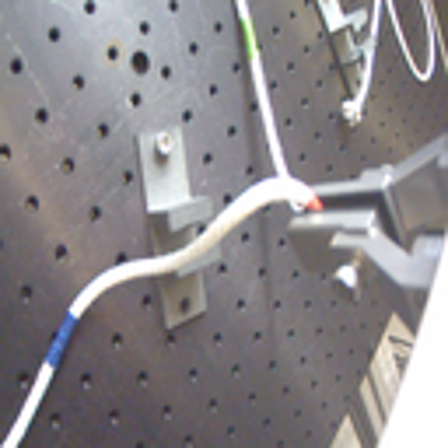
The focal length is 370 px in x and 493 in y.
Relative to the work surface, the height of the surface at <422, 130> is 0.0 cm.
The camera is 19.1 cm above the work surface.
